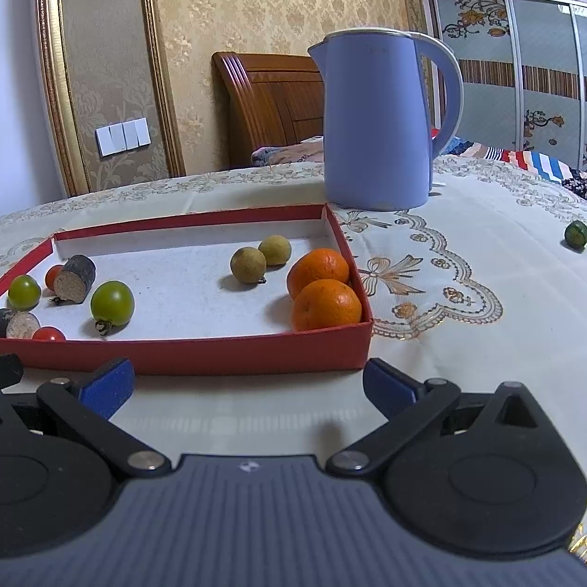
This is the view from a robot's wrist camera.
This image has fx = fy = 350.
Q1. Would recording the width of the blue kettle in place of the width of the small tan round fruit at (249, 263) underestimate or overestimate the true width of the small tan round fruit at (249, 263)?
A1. overestimate

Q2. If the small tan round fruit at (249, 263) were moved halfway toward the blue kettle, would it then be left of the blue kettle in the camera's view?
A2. yes

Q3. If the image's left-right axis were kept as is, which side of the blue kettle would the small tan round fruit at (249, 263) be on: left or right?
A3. left

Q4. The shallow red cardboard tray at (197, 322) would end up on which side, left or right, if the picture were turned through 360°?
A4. left

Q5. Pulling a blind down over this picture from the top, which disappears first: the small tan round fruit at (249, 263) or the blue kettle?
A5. the blue kettle

